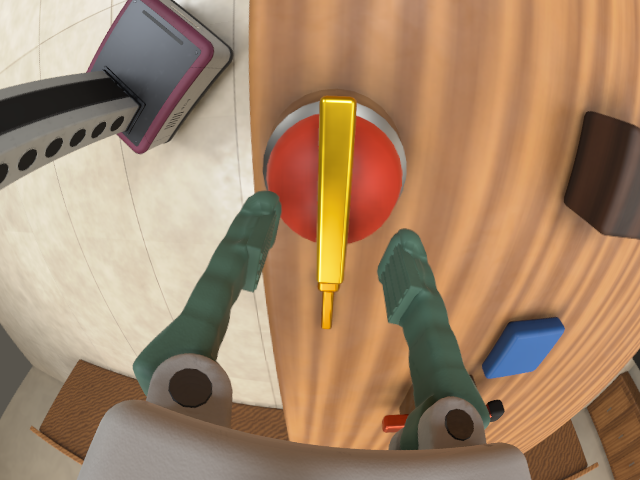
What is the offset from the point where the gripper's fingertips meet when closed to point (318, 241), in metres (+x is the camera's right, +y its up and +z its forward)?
(-0.007, -0.002, 0.011)

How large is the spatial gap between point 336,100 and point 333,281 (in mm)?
95

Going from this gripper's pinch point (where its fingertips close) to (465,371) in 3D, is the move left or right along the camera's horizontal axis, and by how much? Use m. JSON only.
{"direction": "right", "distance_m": 0.039}

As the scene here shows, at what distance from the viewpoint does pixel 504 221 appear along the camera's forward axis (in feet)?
0.766

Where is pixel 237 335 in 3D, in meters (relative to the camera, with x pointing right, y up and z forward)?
(-0.468, -0.542, 1.522)

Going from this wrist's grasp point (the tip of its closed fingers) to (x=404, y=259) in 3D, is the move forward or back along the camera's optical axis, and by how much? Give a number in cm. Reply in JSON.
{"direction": "back", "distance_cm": 1.9}

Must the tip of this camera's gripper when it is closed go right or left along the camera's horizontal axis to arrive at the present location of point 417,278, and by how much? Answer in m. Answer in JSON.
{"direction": "right", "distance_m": 0.032}

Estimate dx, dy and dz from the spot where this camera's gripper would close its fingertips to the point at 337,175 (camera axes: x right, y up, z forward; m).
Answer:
(0.002, 0.028, -0.009)

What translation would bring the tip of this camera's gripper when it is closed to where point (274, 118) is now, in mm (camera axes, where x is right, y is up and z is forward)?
(-40, 91, 66)

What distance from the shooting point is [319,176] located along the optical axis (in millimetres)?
129

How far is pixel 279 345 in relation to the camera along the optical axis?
33.7 cm

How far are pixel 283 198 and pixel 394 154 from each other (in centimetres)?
6.4

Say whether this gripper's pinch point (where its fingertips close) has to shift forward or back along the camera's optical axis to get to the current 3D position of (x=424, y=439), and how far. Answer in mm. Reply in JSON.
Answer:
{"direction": "back", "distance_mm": 81}

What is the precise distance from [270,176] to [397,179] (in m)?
0.068

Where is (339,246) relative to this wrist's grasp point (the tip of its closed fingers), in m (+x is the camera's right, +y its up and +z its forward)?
(0.004, -0.004, 0.011)

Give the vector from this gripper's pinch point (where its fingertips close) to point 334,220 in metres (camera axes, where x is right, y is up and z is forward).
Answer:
(0.001, 0.009, 0.003)

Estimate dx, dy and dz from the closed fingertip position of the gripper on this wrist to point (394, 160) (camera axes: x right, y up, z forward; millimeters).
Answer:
(33, 41, 9)

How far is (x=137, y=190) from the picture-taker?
1.084 metres

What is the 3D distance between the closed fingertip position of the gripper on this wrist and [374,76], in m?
0.130

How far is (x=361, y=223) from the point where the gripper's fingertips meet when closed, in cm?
2.4
